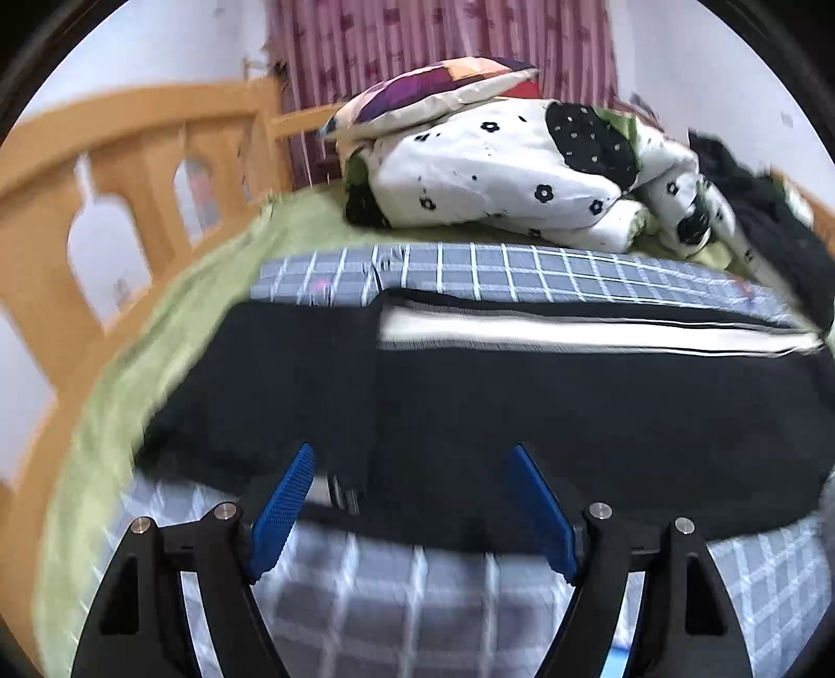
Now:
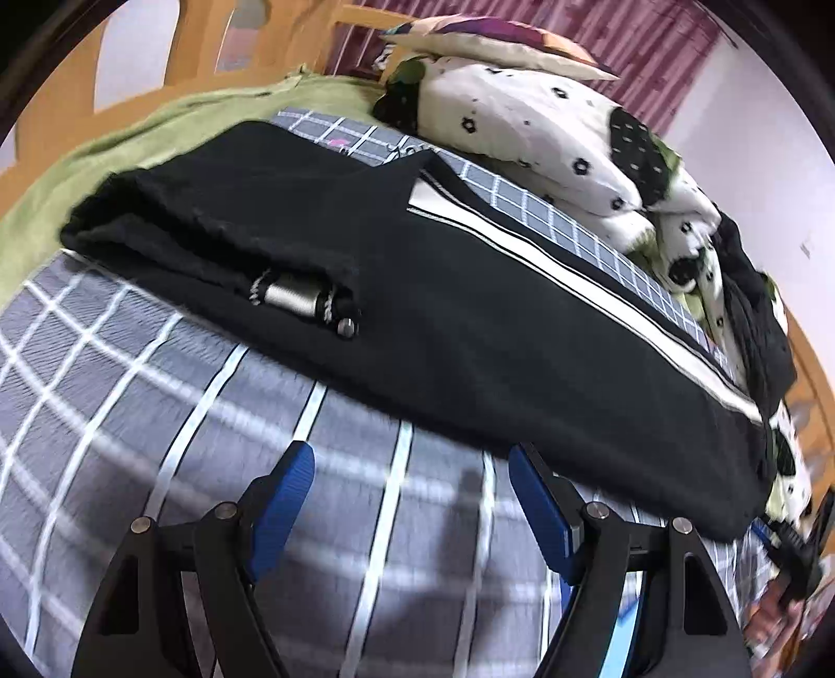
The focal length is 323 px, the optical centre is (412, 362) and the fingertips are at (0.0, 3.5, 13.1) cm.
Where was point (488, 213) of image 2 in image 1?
[465, 308]
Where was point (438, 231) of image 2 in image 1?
[422, 357]
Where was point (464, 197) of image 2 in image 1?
[439, 302]
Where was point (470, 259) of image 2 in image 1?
[460, 370]
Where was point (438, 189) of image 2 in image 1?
[411, 308]
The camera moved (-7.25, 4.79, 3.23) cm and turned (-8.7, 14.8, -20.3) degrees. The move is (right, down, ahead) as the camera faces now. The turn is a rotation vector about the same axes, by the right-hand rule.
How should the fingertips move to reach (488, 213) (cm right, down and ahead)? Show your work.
Same point in image 1: (465, 308)
Lens distortion: too large to triangulate
Depth ≈ 26.7 cm
Right of the camera ≈ 6.9 cm
Down from the camera ≈ -13.7 cm
From the fingertips = (right, down, depth) − fingertips = (6.9, -13.7, 26.7) − (0.0, 3.5, 13.1) = (6.9, -17.2, 13.6) cm
Would closing now pinch that exact spot? no
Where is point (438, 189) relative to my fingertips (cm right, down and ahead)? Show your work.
Same point in image 1: (411, 308)
Lens distortion: large, but it has little effect on this depth
With the camera's turn undone = (411, 308) rotated by (8.7, -14.8, 20.3) degrees = (355, 242)
Disparity in x = 355 − 438 = -83 px
Pixels from centre = 355 − 412 = -57 px
Depth = (focal length × move right − pixels from centre × move ahead) / disparity = (323 × (-7.25) − (-57) × 3.23) / (-83) = (-2341.75 − (-184.11)) / (-83) = -2157.64 / (-83) = 26.0 cm
Right of the camera ≈ 2.3 cm
Down from the camera ≈ -15.6 cm
From the fingertips = (right, down, depth) − fingertips = (2.3, -15.6, 26.0) − (0.0, 3.5, 13.1) = (2.3, -19.1, 12.9) cm
Would closing now pinch that exact spot? no
